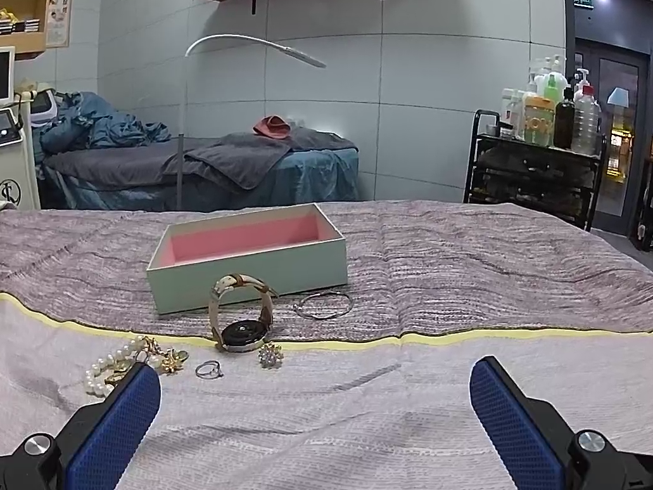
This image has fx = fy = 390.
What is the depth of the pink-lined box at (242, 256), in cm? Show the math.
True size ≈ 19.4 cm
Opposite edges: (147, 272), (344, 240)
Size in the image = √((344 - 147)² + (272 - 240)²) = 200 px
Distance from the camera = focal length × true size / size in the image = 390 × 19.4 / 200 = 37.8 cm
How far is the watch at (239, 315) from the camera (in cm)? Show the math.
True size ≈ 6.2 cm
Opposite edges: (239, 352), (241, 275)
Size in the image = √((241 - 239)² + (352 - 275)²) = 77 px
Distance from the camera = focal length × true size / size in the image = 390 × 6.2 / 77 = 31.4 cm
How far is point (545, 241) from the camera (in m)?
0.481
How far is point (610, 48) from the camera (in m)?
2.838
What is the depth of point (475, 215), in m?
0.568
